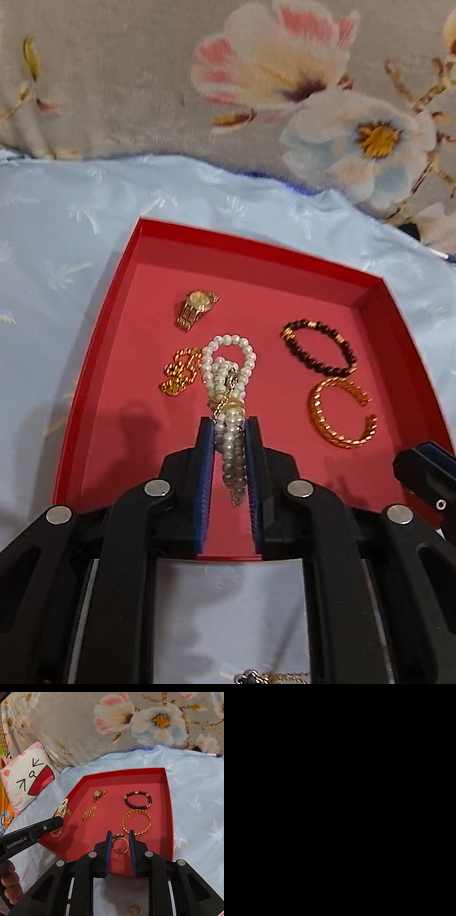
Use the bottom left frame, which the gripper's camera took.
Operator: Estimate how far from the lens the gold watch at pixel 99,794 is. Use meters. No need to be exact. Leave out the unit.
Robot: 0.28
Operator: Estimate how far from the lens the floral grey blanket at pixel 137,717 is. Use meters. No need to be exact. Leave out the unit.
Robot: 0.29
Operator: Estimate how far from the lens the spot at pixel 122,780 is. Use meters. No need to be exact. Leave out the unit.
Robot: 0.30
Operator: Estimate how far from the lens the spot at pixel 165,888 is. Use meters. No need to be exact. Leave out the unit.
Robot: 0.04
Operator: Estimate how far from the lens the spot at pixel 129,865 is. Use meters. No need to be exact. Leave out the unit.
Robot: 0.15
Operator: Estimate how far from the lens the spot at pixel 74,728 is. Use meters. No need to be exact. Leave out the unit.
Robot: 0.37
